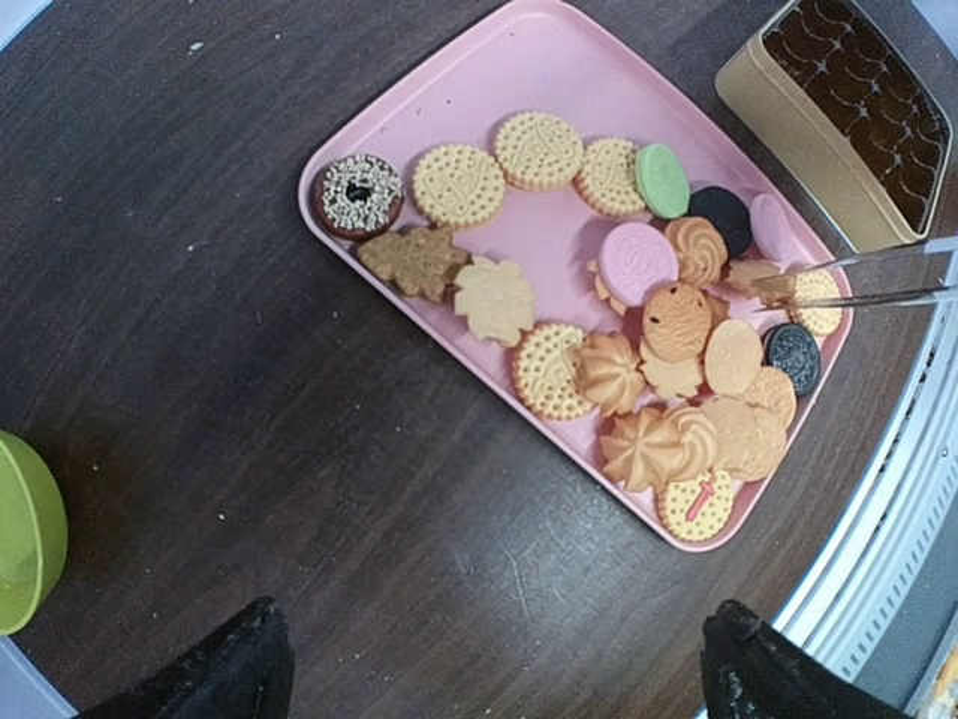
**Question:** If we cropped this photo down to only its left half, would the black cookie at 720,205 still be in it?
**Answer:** no

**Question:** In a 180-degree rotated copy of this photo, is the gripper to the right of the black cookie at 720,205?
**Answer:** yes

